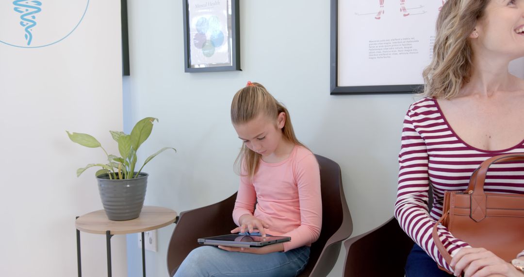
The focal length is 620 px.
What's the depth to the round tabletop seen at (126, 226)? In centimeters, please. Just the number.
188.5
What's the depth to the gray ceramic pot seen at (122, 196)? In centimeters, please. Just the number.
193.2
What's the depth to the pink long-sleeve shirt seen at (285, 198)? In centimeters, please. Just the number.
177.8
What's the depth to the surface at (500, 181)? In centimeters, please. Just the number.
145.5
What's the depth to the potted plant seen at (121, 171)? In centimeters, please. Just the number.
202.8
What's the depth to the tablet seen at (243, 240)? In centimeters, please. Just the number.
160.0
